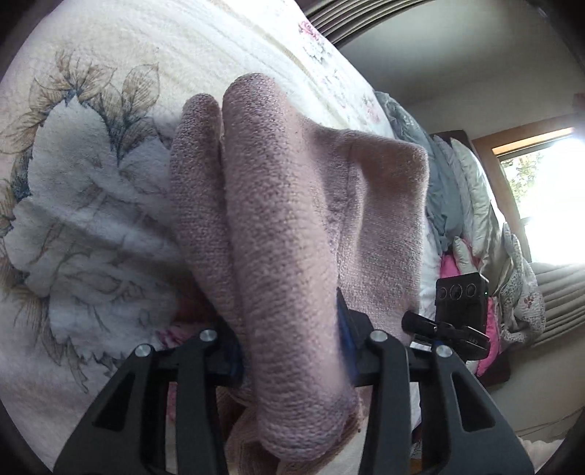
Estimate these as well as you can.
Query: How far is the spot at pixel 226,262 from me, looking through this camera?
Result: roughly 0.085 m
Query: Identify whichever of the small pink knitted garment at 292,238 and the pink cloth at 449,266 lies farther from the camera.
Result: the pink cloth
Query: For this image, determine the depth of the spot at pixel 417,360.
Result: roughly 0.067 m
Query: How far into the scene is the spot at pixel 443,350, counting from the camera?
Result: roughly 0.065 m
